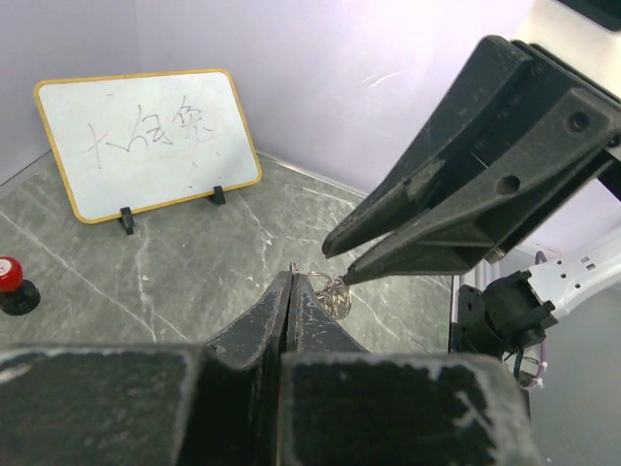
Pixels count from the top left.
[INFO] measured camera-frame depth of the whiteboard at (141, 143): 58.6 cm.
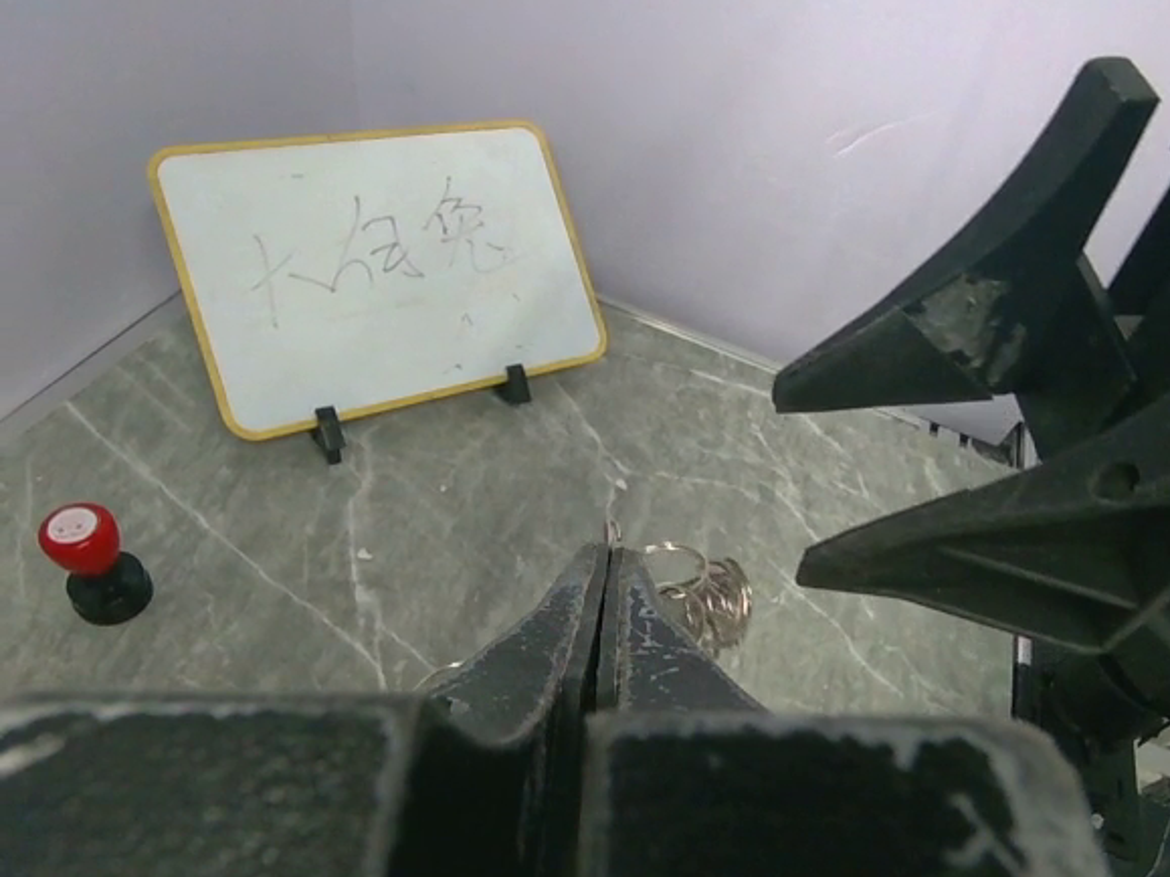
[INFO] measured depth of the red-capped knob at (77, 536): 41.9 cm.
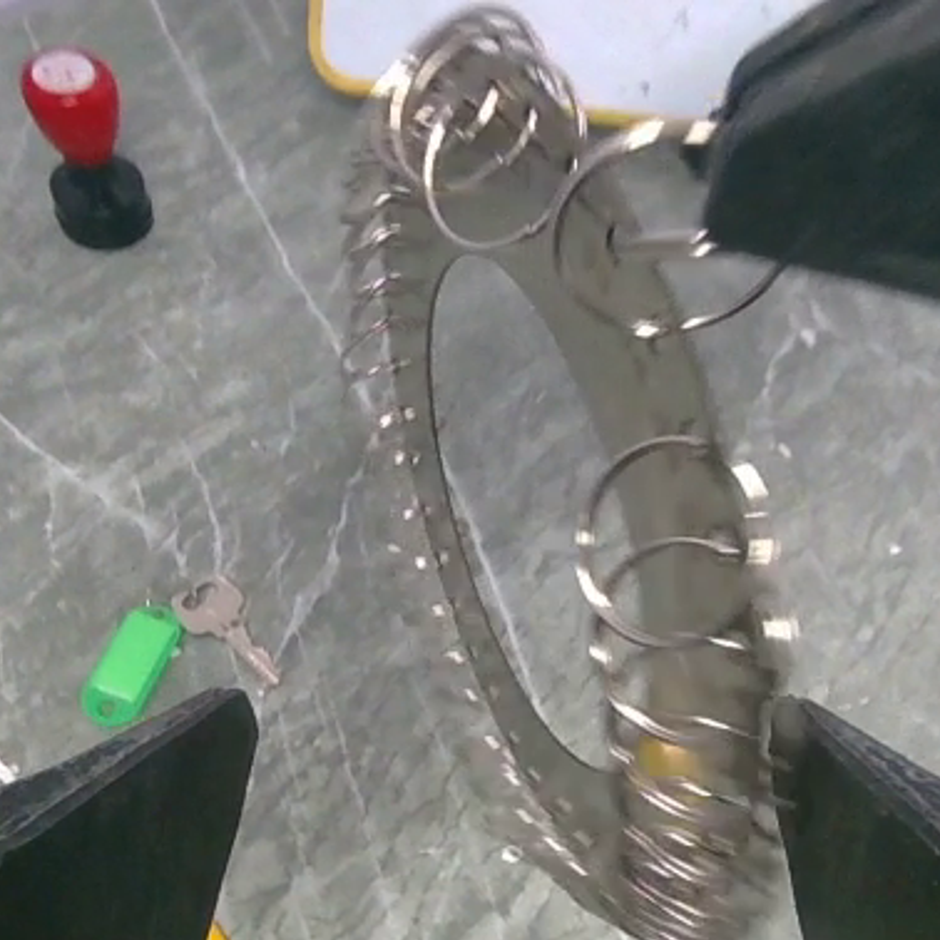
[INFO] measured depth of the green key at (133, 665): 35.2 cm.
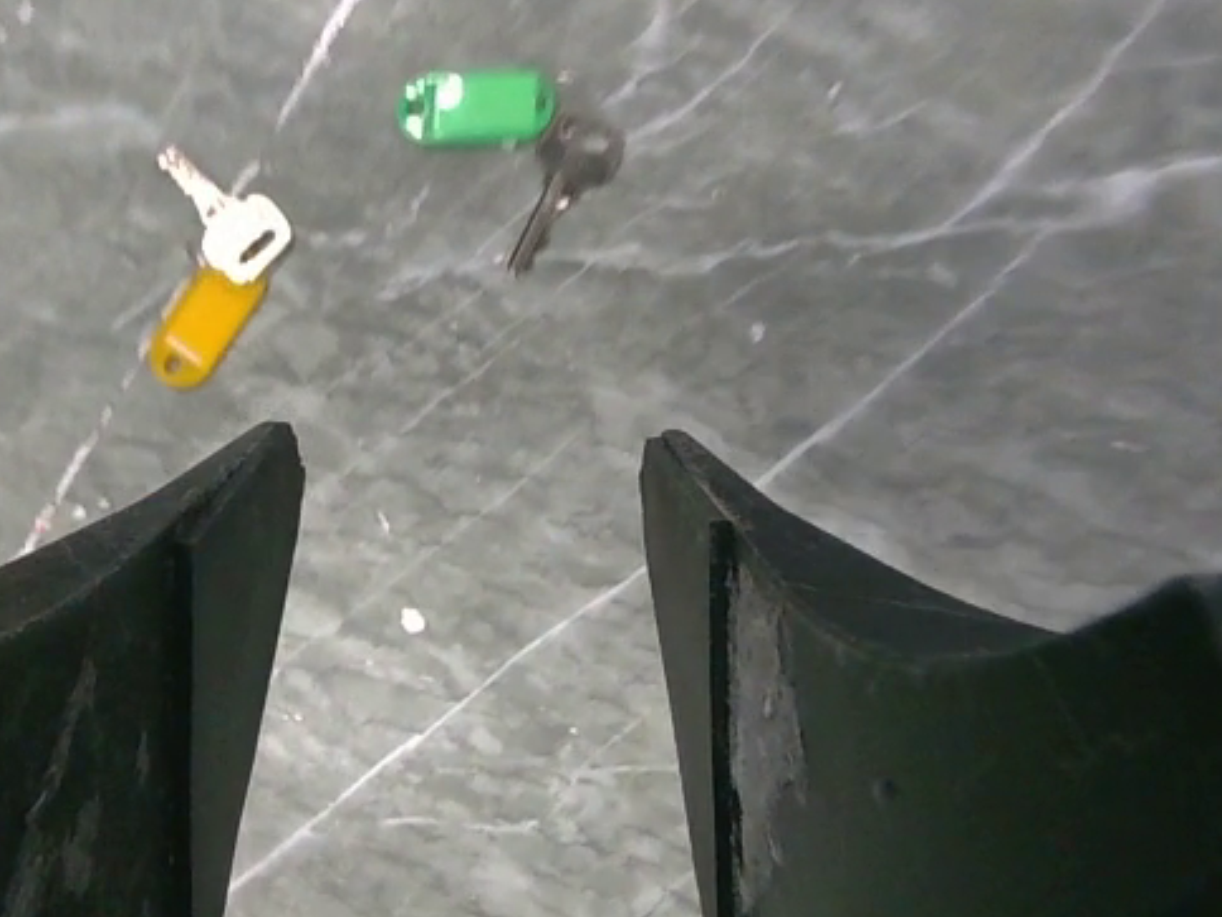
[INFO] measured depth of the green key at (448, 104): 30.5 cm.
